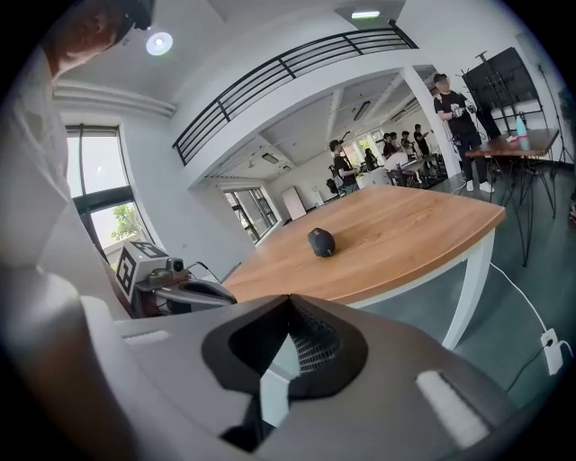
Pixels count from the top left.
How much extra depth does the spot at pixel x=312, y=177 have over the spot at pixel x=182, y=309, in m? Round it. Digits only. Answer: 5.2
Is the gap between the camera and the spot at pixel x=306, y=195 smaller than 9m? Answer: Yes.
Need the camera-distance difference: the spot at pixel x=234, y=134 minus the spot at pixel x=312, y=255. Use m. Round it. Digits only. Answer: 1.7
